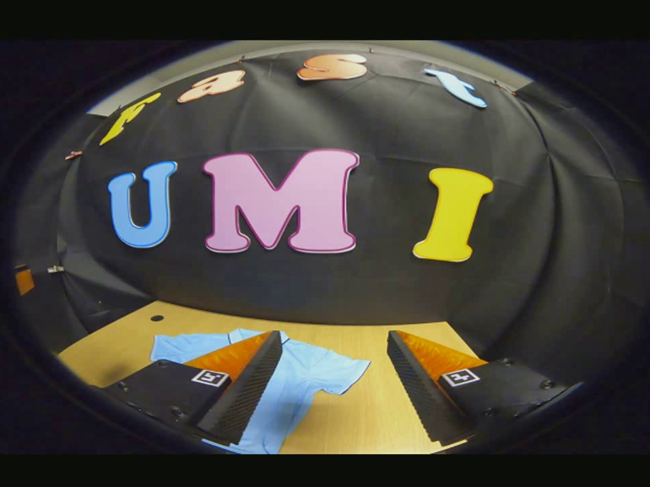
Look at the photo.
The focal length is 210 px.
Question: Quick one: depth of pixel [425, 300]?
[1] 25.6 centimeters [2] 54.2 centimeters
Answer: [2] 54.2 centimeters

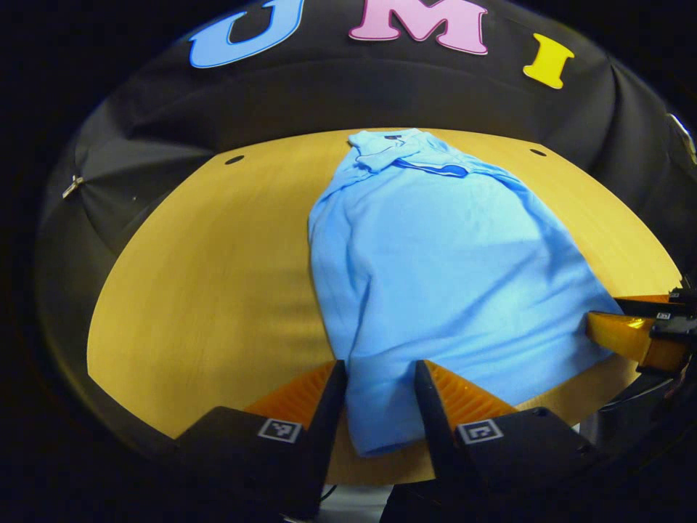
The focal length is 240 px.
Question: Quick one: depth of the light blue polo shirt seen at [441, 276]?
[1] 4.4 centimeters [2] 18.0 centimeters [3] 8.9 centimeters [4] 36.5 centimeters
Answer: [2] 18.0 centimeters

